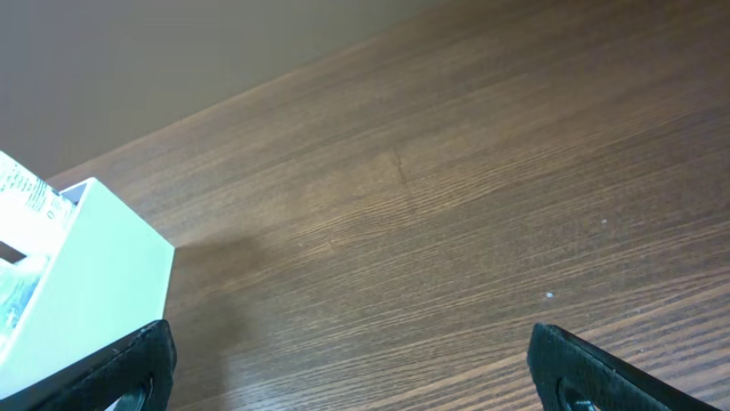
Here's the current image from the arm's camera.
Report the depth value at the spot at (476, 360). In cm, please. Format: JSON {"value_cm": 21.5}
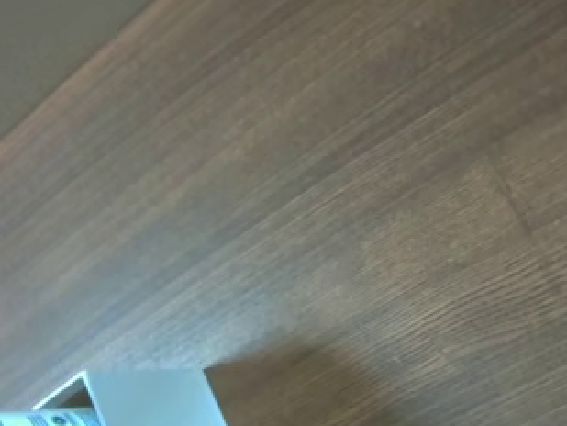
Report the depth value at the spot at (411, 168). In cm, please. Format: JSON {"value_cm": 37.1}
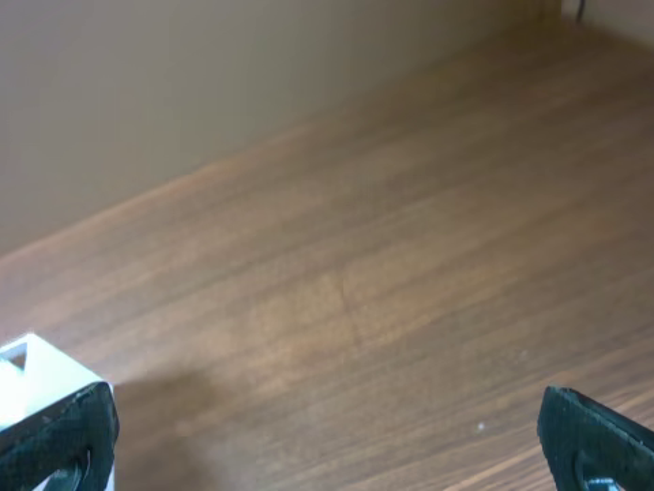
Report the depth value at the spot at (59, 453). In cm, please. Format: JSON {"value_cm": 7.6}
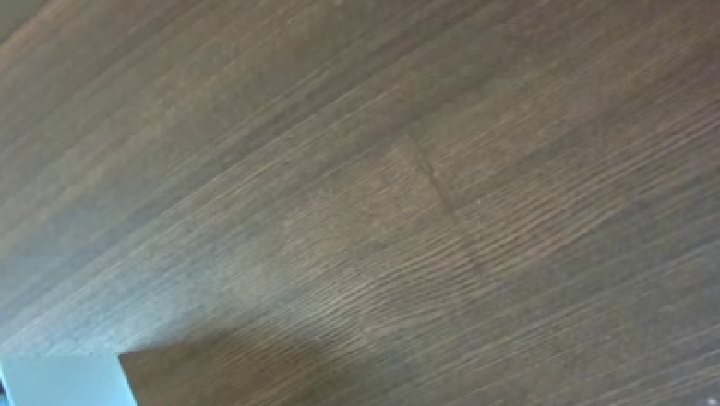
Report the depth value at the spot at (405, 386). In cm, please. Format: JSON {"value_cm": 33.5}
